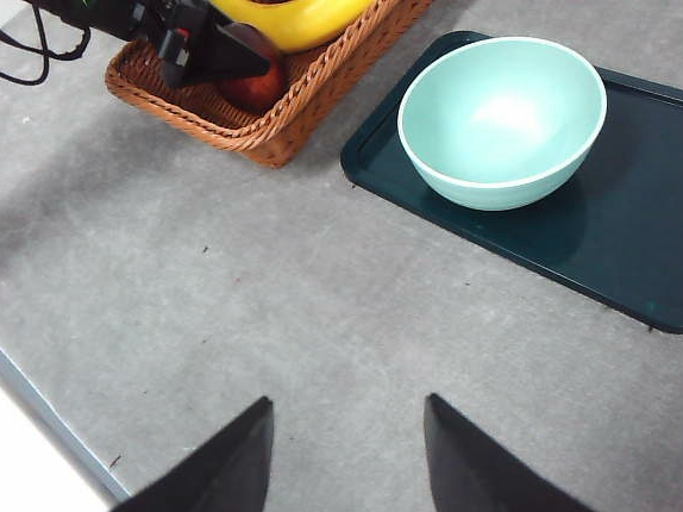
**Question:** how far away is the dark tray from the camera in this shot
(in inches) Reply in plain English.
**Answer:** Estimated at 12.8 inches.

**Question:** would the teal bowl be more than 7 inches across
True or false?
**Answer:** false

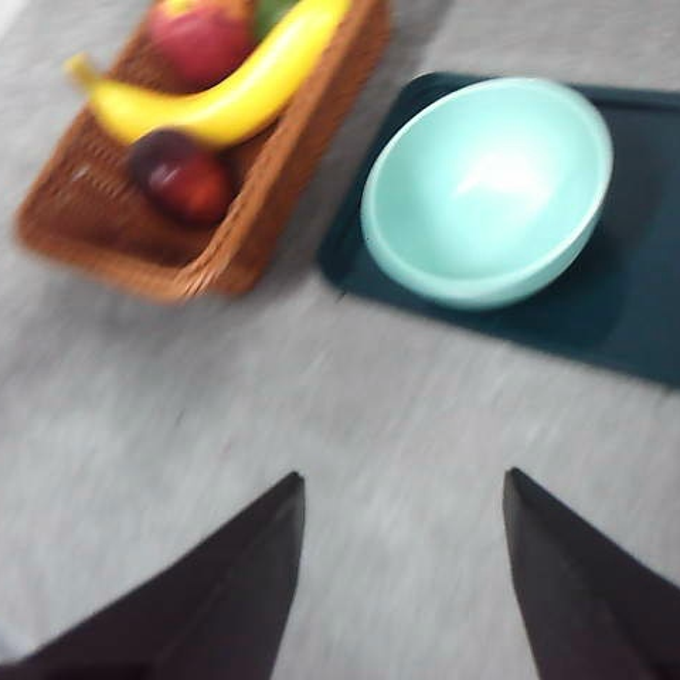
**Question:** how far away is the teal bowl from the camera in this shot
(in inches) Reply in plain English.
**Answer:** Estimated at 14.4 inches.

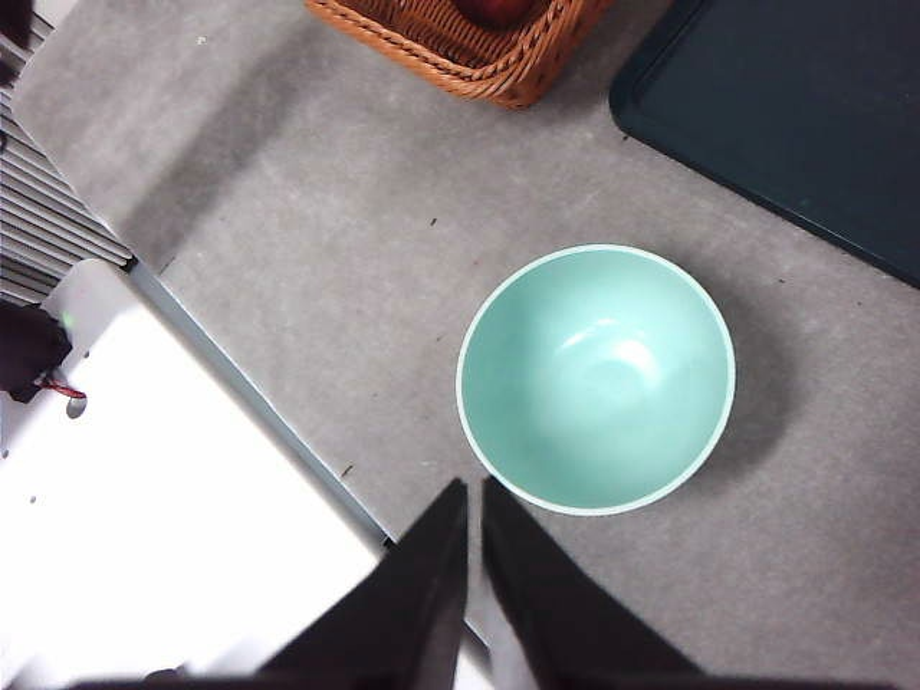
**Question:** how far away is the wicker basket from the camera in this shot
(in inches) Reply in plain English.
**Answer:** Estimated at 13.1 inches.

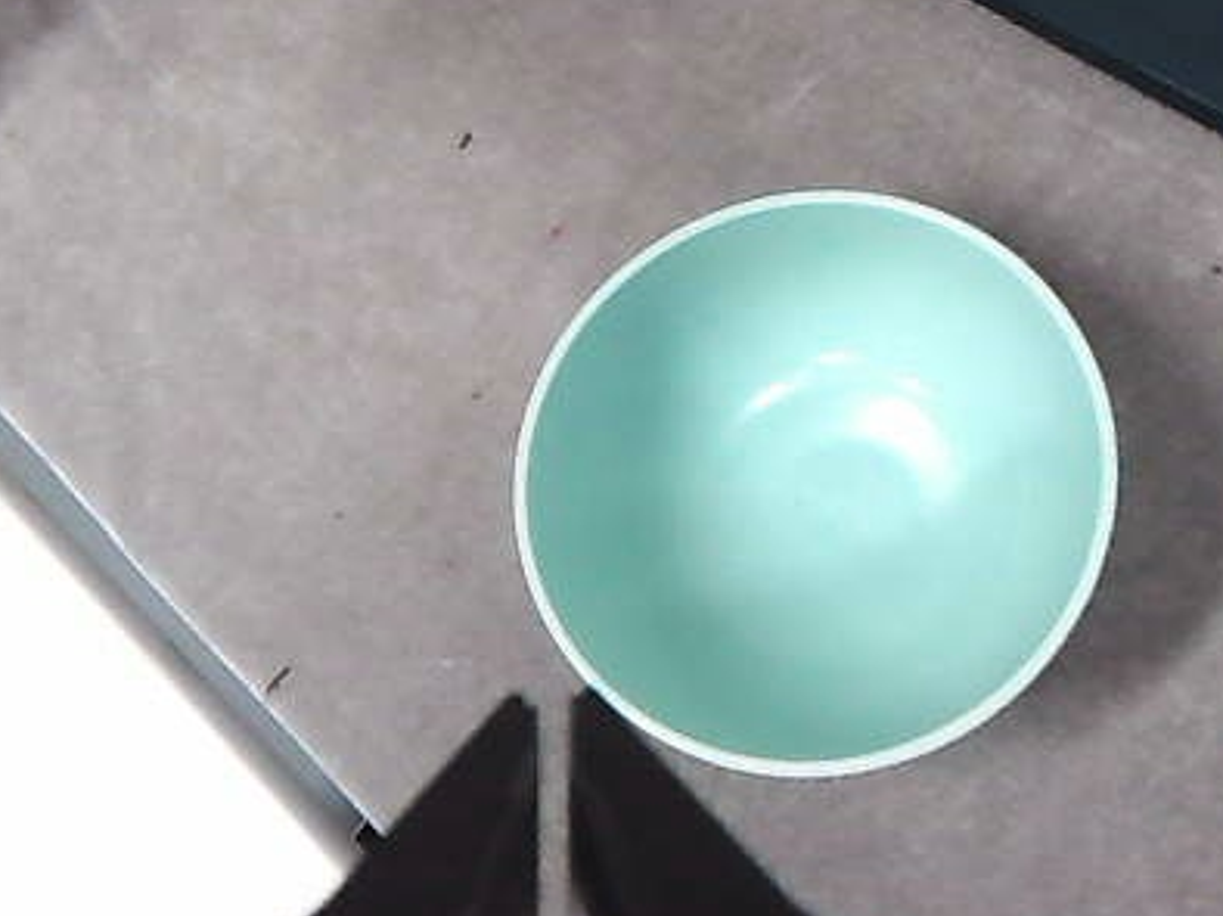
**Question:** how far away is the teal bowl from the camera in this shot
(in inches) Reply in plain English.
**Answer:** Estimated at 13.0 inches.

